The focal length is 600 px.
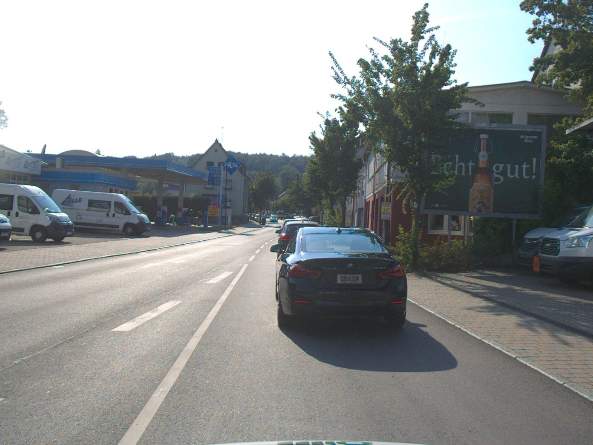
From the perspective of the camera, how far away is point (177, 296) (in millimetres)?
11484

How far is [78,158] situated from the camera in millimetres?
47548

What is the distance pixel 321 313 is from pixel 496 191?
526 inches

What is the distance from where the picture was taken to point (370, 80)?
53.4 ft

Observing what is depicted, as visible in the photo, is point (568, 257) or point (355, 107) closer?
point (568, 257)

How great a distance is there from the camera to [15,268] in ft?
52.8

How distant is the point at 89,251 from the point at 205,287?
38.9 ft

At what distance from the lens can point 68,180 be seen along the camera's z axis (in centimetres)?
3987

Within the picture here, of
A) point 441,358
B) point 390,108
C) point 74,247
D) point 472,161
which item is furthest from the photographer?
point 74,247

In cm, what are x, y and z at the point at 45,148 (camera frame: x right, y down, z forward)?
(-2240, -629, 5331)

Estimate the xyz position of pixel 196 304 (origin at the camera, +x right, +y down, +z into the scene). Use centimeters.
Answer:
(-175, 137, 1051)

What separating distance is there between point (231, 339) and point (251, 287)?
19.0ft

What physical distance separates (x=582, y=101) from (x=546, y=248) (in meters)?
8.43

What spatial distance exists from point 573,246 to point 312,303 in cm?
837

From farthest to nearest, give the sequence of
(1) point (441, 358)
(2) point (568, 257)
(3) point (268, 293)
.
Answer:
(2) point (568, 257) → (3) point (268, 293) → (1) point (441, 358)

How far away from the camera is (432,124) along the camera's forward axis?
15774 millimetres

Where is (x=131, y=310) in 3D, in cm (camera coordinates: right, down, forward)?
(-269, 137, 973)

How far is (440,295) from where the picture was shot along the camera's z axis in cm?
1209

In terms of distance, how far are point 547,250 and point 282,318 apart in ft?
28.7

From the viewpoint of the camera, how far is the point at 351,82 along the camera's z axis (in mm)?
18181

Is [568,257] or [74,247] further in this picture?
[74,247]

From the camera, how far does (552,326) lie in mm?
8694

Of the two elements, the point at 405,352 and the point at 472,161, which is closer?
the point at 405,352
